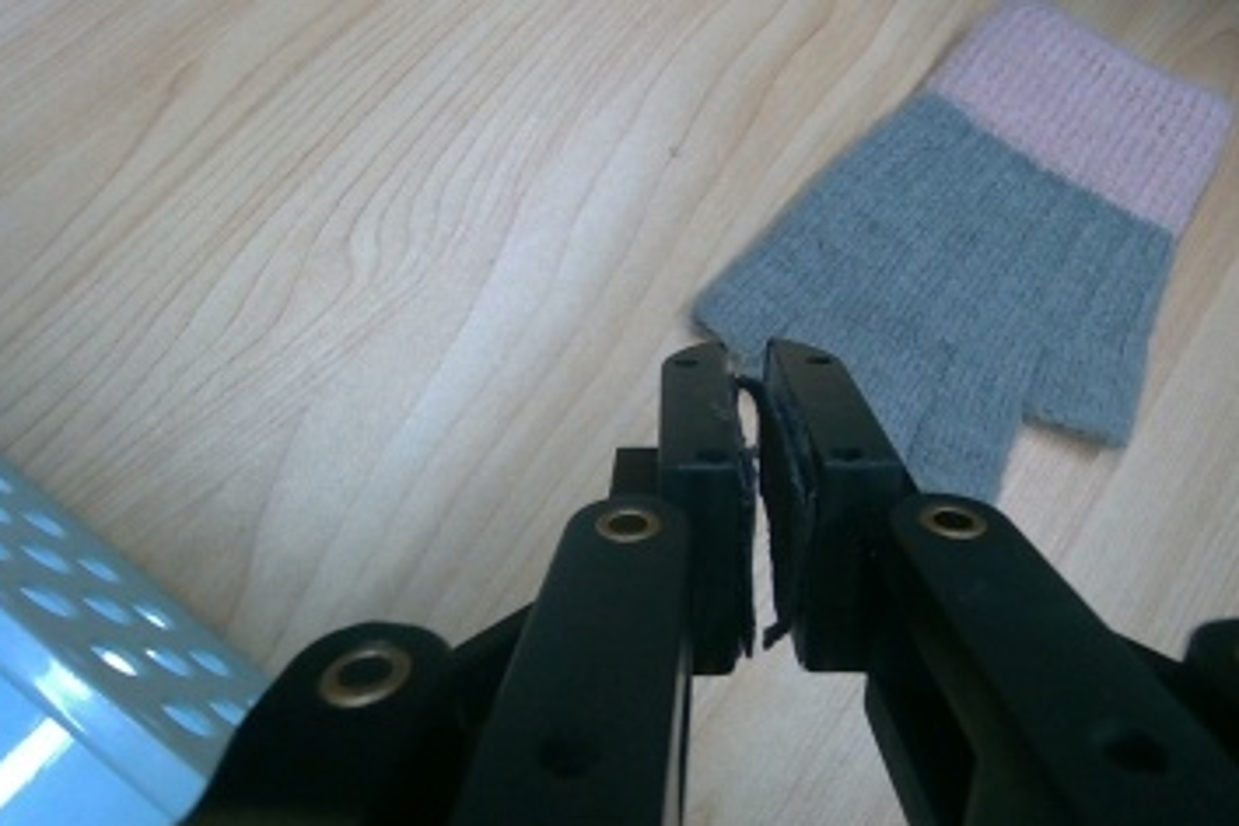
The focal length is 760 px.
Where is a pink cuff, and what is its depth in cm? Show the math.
Position in the image: (1111, 124)
Opposite edges: (963, 42), (1210, 174)
Apparent span = sqrt((1210 - 963)^2 + (174 - 42)^2) = 280 px
True span: about 8.9 cm
Depth = focal length * true span / apparent span = 760 * 8.9 / 280 = 24.2 cm
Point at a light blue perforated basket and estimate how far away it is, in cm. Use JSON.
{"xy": [103, 694], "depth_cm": 9.3}
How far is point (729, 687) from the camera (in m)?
0.179
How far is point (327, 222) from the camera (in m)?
0.202
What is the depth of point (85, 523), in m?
0.174
